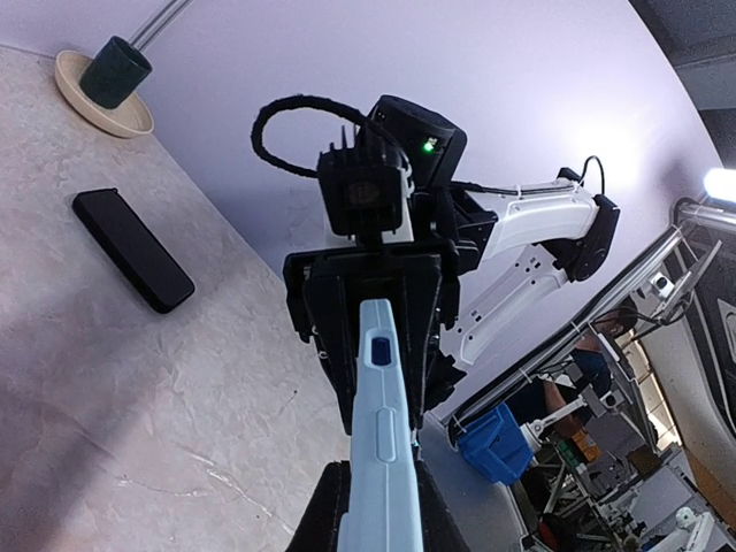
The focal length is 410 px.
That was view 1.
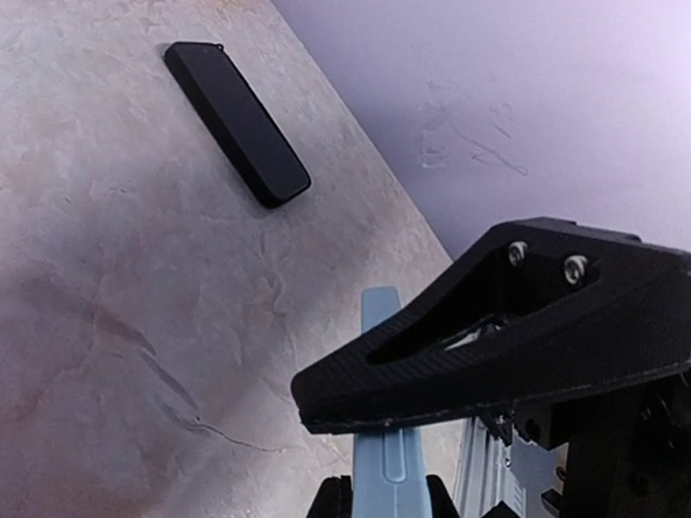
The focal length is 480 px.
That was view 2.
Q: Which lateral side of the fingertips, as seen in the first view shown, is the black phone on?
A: left
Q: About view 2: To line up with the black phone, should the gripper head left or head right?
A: left
